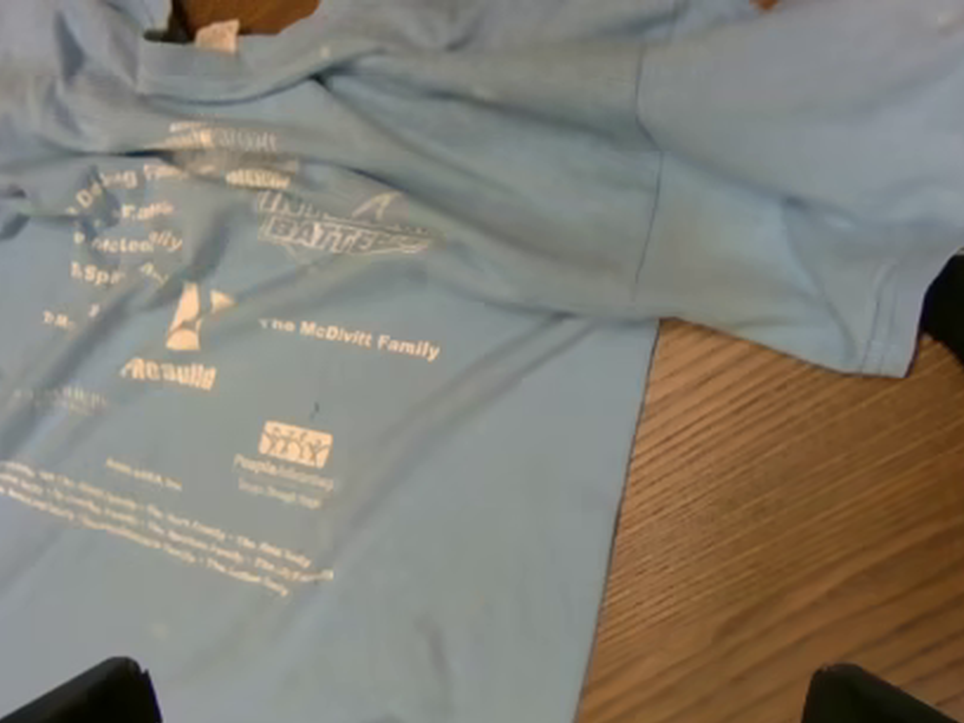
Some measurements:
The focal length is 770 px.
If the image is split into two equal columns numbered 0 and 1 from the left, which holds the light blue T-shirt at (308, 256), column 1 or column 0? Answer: column 0
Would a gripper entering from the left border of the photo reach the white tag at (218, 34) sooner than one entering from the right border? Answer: yes
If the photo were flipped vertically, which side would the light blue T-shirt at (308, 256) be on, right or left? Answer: left
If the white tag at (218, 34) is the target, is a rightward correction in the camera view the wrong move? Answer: yes
